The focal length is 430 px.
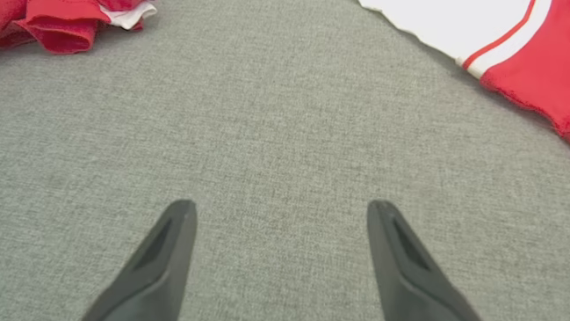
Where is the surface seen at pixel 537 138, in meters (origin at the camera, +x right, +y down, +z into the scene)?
(0.123, -0.011, 0.213)

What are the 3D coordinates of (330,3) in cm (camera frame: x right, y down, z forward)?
(3.1, -10.7, 30.4)

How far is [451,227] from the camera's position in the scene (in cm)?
17.5

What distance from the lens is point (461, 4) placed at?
0.29 m

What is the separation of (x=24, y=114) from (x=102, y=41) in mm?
70

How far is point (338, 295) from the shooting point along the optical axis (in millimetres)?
154

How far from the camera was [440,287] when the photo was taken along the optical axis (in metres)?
0.08

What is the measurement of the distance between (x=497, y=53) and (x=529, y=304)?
0.473 ft

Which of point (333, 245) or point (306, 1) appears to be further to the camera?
point (306, 1)

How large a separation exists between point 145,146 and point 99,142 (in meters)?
0.02

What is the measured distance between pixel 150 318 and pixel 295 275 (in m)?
0.09

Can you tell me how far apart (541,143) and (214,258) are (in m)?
0.16

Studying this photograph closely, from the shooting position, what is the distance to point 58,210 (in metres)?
0.17

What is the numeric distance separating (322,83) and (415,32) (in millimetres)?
80

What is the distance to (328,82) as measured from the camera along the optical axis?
9.34 inches

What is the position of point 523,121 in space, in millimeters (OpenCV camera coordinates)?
(120, -19, 221)

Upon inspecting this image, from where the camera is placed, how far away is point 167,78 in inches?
9.18

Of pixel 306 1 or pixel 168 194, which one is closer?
pixel 168 194

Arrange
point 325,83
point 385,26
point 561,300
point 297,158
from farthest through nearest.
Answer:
point 385,26
point 325,83
point 297,158
point 561,300

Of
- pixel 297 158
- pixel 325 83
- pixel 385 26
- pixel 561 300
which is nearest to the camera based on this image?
pixel 561 300

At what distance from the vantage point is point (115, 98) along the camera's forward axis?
22.0 cm

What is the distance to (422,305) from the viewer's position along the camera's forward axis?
0.08 metres

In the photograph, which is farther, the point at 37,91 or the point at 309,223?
the point at 37,91
